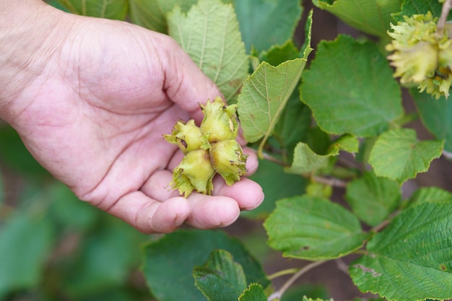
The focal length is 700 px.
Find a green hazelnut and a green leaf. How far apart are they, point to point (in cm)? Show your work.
Green hazelnut: pixel (193, 173), depth ≈ 34.0 cm
Green leaf: pixel (268, 95), depth ≈ 33.6 cm
Offset across the image ≈ 5.2 cm
Depth offset = 34.0 − 33.6 = 0.4 cm
Total distance = √(offset across the image² + depth offset²) = √(5.2² + 0.4²) = 5.2 cm
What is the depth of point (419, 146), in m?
0.373
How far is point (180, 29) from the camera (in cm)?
37.9
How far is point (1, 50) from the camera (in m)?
0.366
